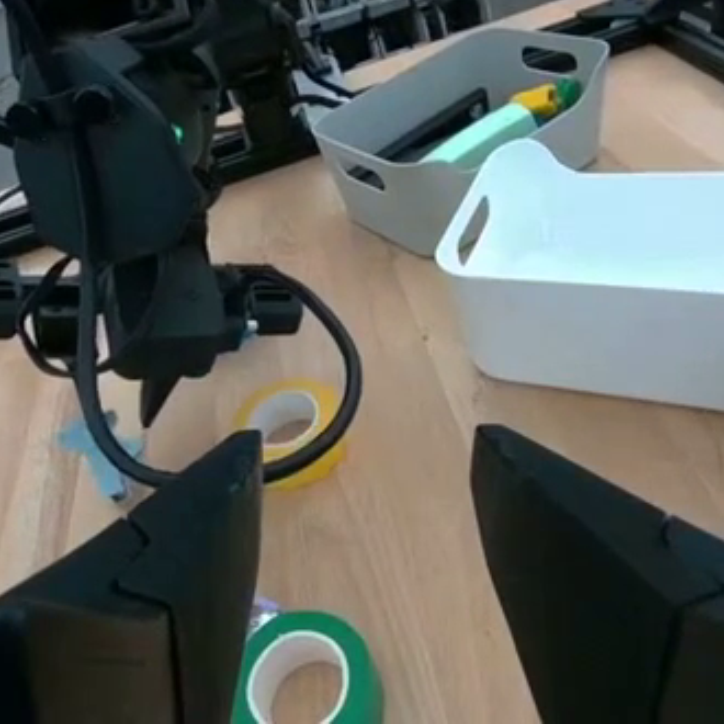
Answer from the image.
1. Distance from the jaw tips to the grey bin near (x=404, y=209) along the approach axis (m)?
Approx. 0.399 metres.
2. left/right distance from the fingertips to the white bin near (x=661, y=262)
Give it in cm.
Maybe 20.8 centimetres to the right.
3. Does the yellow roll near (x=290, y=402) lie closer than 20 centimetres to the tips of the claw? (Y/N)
N
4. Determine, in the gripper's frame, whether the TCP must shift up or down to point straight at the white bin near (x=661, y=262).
The gripper should go down.
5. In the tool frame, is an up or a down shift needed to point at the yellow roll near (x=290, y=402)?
Shift down.
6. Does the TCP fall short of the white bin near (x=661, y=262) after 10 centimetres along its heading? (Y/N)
Y
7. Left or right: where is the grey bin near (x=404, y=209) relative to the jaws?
The grey bin near (x=404, y=209)? right.
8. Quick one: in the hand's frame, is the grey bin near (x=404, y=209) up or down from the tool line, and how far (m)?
It's 0.038 metres down in the gripper's frame.
